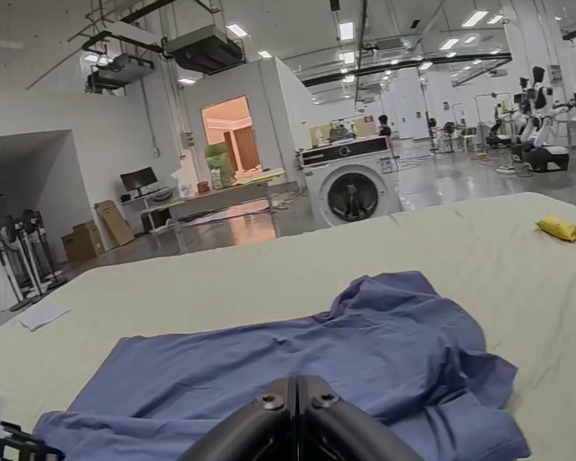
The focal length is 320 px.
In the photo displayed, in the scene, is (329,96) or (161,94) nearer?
(161,94)

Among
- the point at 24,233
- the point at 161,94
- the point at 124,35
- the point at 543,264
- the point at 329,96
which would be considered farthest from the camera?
the point at 329,96

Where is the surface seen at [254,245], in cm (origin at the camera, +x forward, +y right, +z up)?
(113.7, -11.9, -5.4)

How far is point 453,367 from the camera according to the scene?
0.29 meters

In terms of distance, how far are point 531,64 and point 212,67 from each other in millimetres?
6756

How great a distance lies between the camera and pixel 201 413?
0.38 meters

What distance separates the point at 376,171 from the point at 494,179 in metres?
3.17

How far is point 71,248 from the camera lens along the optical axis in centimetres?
508.9

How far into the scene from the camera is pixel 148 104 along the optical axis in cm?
641.5

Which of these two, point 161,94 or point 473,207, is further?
point 161,94

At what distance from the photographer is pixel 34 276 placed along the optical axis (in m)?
3.72

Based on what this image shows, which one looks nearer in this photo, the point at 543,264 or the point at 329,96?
the point at 543,264

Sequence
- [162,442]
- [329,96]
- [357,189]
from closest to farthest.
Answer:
[162,442] → [357,189] → [329,96]

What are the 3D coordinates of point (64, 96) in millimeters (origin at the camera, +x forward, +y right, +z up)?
(4579, -4047, 2427)

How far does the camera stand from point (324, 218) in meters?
2.18

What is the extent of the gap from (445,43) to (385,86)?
2.22 m

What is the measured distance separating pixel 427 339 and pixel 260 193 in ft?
5.79

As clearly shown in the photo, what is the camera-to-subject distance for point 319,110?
26.333ft

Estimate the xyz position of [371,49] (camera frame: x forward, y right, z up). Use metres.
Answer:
(7.198, 2.087, 4.652)

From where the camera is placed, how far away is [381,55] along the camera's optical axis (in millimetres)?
7360

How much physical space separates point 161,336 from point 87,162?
5.79 meters

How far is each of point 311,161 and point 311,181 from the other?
0.449 feet

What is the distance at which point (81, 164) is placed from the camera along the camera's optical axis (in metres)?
4.91
